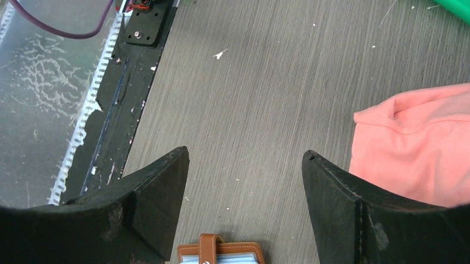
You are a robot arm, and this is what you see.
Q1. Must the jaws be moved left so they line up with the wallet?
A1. yes

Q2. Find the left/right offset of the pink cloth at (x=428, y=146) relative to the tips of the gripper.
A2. The lateral offset of the pink cloth from the gripper fingertips is 149 mm to the right.

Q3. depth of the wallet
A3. Relative to the camera, the wallet sits at a depth of 260 mm.

